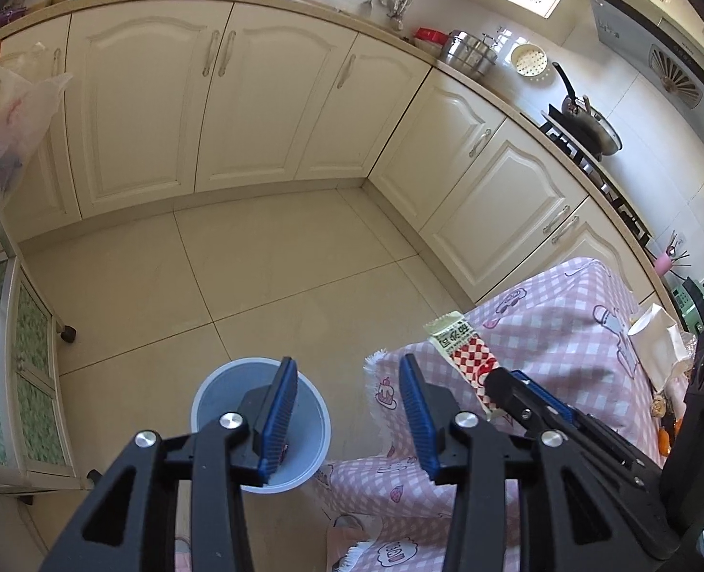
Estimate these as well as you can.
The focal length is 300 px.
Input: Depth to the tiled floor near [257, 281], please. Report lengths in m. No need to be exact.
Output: 0.92 meters.
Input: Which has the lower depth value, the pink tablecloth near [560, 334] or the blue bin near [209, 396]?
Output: The pink tablecloth.
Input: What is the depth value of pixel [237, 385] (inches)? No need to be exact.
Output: 21 inches.
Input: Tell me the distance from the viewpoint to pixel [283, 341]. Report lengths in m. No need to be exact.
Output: 0.84 meters.
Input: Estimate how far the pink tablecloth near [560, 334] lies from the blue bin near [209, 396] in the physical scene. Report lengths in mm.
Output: 532 millimeters.
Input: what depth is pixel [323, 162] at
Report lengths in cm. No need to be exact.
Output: 119 centimeters.
